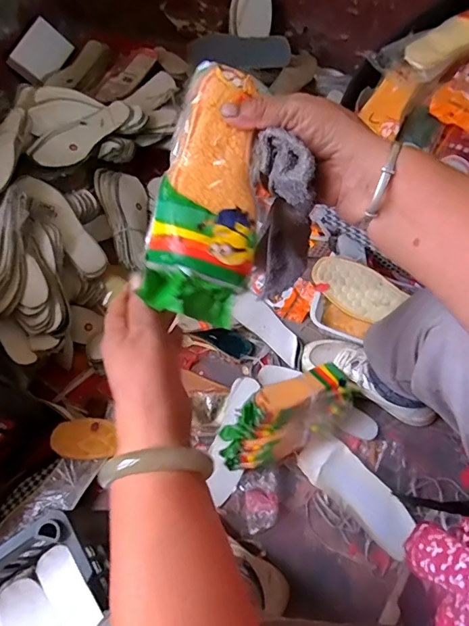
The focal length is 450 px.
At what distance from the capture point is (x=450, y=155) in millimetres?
646

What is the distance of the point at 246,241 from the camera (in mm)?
317

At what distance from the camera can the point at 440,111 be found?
677mm

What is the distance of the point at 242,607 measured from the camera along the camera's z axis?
27.1 cm

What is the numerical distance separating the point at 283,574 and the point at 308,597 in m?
0.05

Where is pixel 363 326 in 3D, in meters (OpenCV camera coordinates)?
(0.223, 0.023, 0.779)

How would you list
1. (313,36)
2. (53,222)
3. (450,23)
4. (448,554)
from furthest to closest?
1. (313,36)
2. (53,222)
3. (450,23)
4. (448,554)

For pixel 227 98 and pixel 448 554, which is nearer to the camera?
pixel 448 554

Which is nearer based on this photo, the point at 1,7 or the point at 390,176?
the point at 390,176

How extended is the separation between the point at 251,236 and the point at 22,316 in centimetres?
58.9

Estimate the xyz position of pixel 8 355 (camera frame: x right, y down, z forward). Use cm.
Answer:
(-37.5, 7.1, 75.1)

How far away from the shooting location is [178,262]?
1.008ft

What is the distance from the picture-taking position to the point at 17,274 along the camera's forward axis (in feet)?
2.50

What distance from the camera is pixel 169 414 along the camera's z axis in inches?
11.64

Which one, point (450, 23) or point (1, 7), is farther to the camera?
point (1, 7)

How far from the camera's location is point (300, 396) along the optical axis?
0.70 m

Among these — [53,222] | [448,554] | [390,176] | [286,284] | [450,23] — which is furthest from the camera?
[53,222]

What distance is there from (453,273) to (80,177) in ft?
2.81

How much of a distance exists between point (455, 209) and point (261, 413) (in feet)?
1.47

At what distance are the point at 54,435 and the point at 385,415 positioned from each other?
1.862 feet

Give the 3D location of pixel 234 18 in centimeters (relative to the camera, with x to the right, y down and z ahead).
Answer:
(-0.1, -65.5, 100.6)

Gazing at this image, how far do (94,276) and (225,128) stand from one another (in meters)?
0.61

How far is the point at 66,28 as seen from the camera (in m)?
1.30
